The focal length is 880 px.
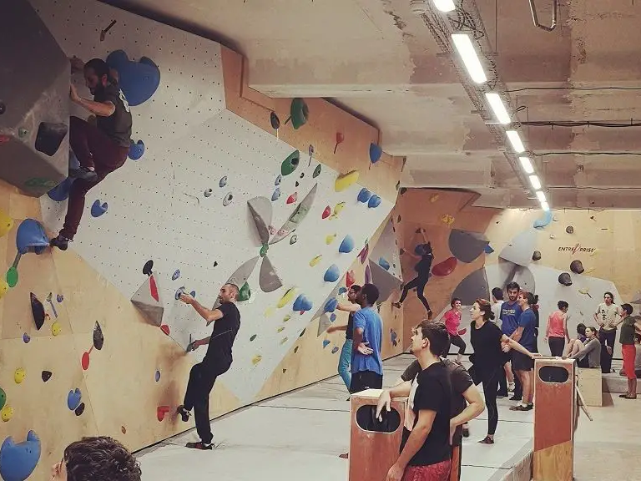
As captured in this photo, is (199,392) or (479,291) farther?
(479,291)

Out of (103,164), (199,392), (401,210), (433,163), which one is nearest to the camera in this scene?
(103,164)

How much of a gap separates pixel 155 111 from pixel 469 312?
13.7 meters

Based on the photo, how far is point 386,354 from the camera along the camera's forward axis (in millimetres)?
17749

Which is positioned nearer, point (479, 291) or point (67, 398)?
point (67, 398)

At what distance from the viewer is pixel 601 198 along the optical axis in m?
17.3

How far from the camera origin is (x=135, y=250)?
6.93 m

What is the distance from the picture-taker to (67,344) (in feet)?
20.2

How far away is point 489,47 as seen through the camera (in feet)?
21.9

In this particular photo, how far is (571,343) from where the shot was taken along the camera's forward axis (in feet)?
43.7

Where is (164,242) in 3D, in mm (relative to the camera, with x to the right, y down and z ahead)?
(-1309, 18, 7294)

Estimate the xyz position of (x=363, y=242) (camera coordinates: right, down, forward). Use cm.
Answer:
(62, 3, 1260)

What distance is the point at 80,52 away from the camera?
5657 mm

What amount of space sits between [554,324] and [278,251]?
194 inches

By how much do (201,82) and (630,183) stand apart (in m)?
9.39

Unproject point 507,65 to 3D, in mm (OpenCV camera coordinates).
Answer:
(1559, -1462, 7376)

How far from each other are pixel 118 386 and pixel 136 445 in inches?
26.0

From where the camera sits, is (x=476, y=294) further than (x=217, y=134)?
Yes

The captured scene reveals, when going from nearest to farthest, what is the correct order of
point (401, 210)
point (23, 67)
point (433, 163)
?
point (23, 67) < point (433, 163) < point (401, 210)

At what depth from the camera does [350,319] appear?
784 centimetres

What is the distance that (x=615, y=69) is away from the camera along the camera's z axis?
7149 millimetres

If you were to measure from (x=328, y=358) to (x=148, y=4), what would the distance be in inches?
318

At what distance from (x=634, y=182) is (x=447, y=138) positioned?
430 cm
